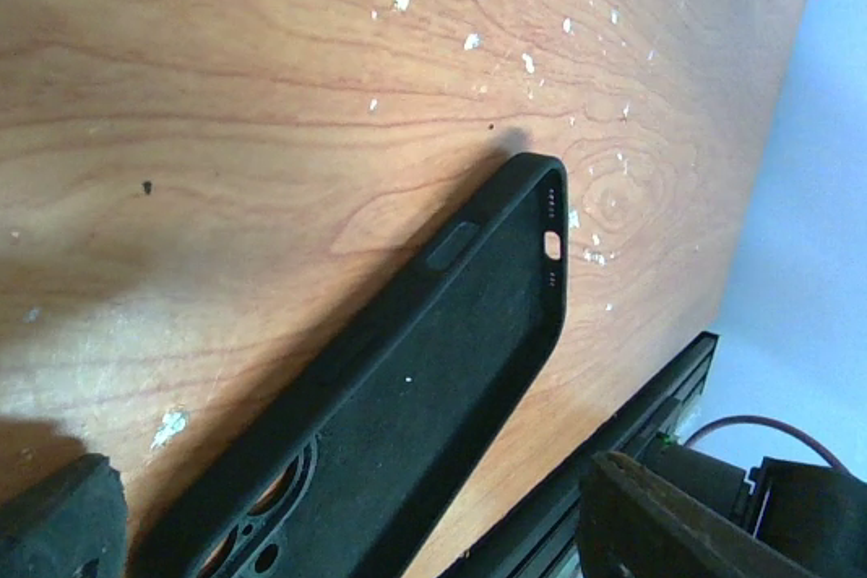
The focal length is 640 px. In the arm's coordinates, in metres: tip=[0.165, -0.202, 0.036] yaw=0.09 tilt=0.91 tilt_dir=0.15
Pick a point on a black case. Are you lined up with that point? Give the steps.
Black case: pixel (379, 437)
Going straight down, the gripper lands at: (213, 416)
Offset right in the image ~ 0.047 m
Offset up in the image ~ -0.031 m
Image right, in the arm's axes = (cos(yaw), sin(yaw)) = (cos(0.09), sin(0.09)) = (0.996, 0.090)
Image up, in the arm's axes = (-sin(yaw), cos(yaw)) = (-0.090, 0.996)
Move = offset right * image right + offset up * image up = 0.047 * (0.996, 0.090) + (-0.031) * (-0.090, 0.996) = (0.050, -0.027) m
Target = tip + move = (0.165, -0.202) + (0.050, -0.027) = (0.215, -0.229) m
Distance to move = sqrt(0.050**2 + (-0.027)**2) = 0.057 m
Lined up (within 0.02 m)? 0.057 >= 0.02, so no
